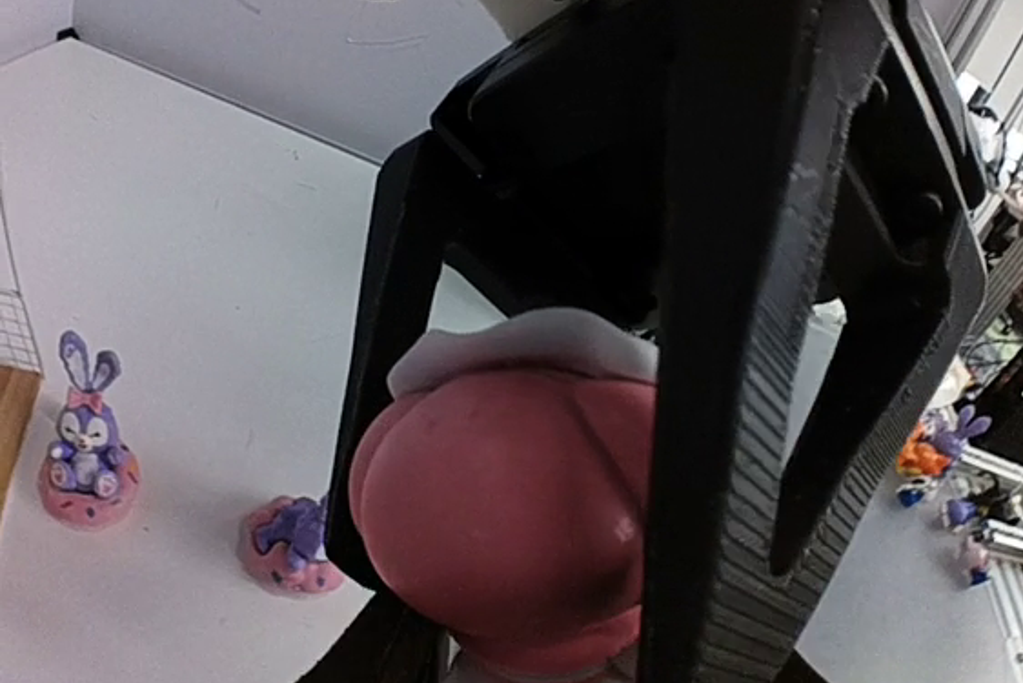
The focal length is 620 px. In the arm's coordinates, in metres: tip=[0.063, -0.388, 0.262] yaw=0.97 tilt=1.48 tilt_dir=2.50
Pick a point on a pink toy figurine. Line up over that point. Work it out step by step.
Pink toy figurine: at (91, 476)
Where the gripper would land: (563, 573)
Offset right in the picture ≈ -0.182 m
Offset up in the picture ≈ 0.102 m
Picture right, in the arm's axes = (cos(yaw), sin(yaw)) = (cos(0.97), sin(0.97)) = (0.565, 0.825)
Picture up, in the arm's axes = (-sin(yaw), cos(yaw)) = (-0.825, 0.565)
Move = offset right × picture right + offset up × picture up = -0.182 × (0.565, 0.825) + 0.102 × (-0.825, 0.565) = (-0.187, -0.093) m
New position = tip + move = (0.063, -0.388) + (-0.187, -0.093) = (-0.124, -0.481) m
Distance to move = √((-0.187)² + (-0.093)²) = 0.209 m
Already lined up (within 0.02 m)? 0.209 ≥ 0.02, so no
